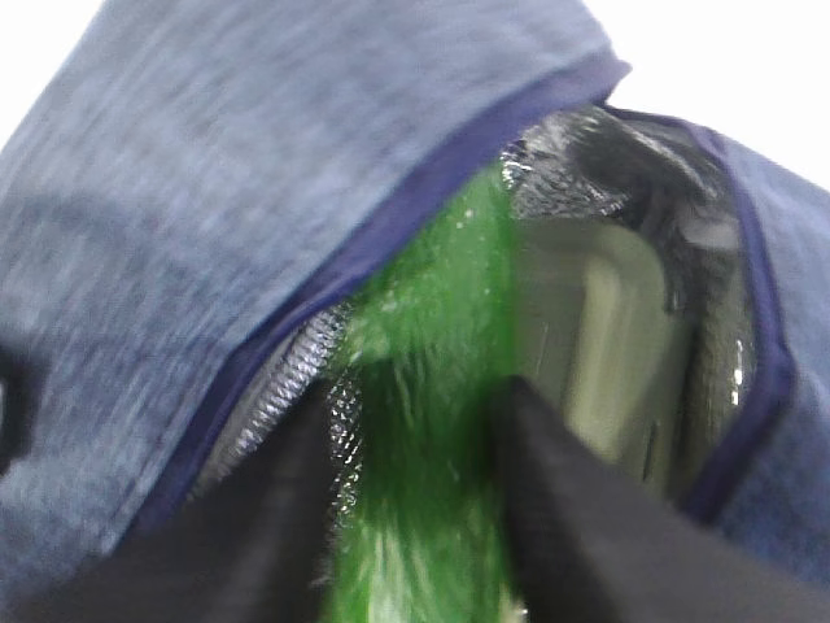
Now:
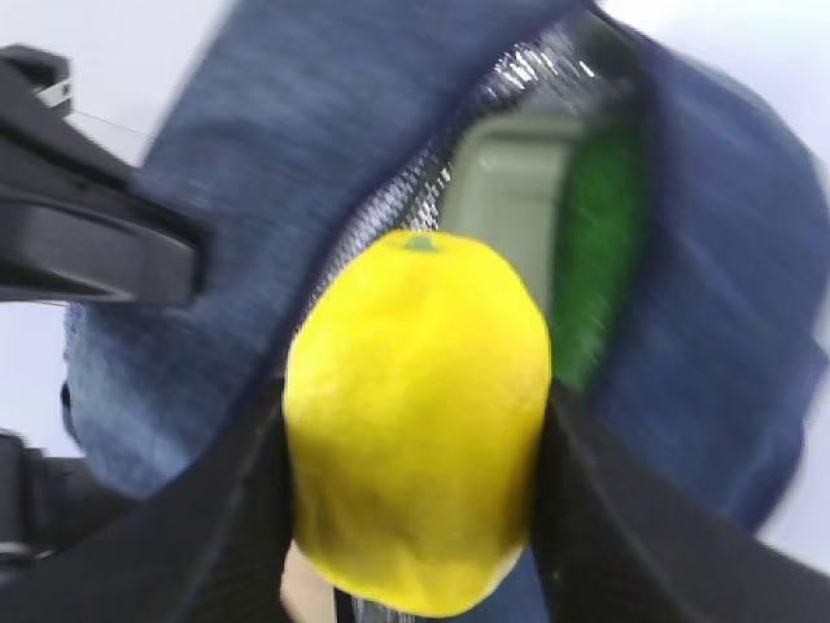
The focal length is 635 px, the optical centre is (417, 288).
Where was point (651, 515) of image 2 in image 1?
on the gripper
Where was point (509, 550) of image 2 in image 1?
out of view
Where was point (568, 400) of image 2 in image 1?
on the gripper
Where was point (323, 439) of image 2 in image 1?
moved
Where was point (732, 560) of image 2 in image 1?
on the gripper
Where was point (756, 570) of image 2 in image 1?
on the gripper
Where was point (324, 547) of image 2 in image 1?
moved
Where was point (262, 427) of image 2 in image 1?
on the gripper
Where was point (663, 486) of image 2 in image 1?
on the gripper
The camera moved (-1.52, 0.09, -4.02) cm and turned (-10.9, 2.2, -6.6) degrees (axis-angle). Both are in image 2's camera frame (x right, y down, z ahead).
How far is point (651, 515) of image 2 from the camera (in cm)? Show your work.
In image 1: it moves with the camera, so can't triangulate
Estimated depth ≈ 7.5 cm
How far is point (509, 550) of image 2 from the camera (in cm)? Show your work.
In image 1: out of view, so can't triangulate
Estimated depth ≈ 10.5 cm
